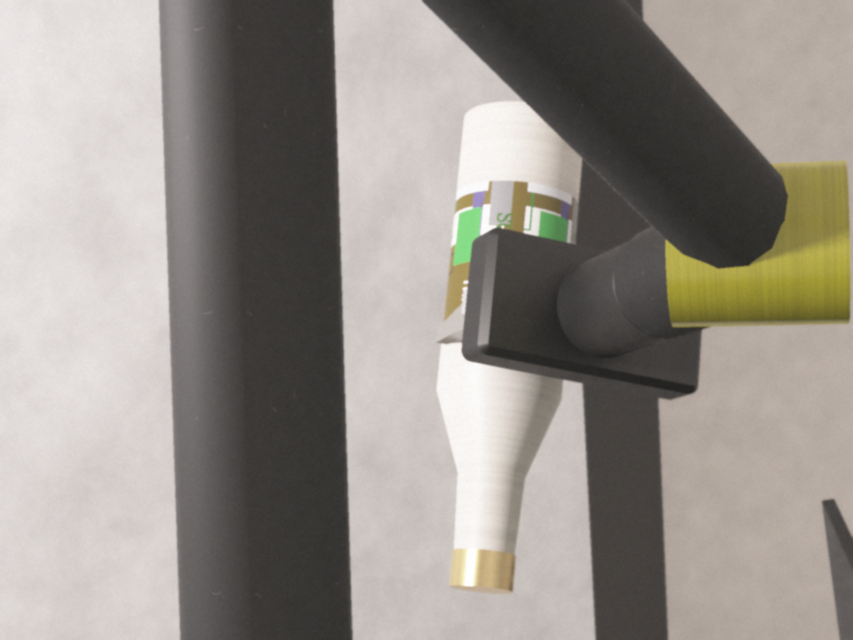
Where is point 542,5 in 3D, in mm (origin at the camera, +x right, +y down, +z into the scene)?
(34, -93, 523)

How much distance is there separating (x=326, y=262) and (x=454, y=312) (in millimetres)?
360

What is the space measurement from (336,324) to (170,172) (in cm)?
5.8

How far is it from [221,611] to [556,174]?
1.446 feet

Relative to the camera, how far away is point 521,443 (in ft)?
2.70

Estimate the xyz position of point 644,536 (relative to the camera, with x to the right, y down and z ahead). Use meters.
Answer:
(0.388, 0.384, 3.140)

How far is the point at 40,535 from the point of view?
4.198 ft

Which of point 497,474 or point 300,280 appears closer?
point 300,280

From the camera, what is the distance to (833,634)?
3.23 m

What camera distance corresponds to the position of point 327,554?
45.2 cm

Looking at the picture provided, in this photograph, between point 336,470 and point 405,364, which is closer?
point 336,470

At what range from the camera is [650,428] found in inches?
122.38

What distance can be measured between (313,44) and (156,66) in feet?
2.80

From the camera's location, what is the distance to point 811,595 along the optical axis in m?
3.21

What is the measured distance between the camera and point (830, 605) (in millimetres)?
3215

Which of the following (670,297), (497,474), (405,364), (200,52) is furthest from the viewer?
(405,364)

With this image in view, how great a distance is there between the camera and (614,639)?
3.13 m
